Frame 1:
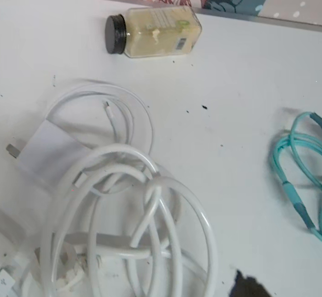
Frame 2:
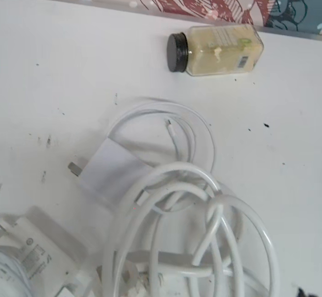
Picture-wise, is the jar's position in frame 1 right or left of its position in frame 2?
left
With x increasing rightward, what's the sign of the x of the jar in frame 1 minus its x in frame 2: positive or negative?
negative
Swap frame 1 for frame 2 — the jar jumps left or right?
right
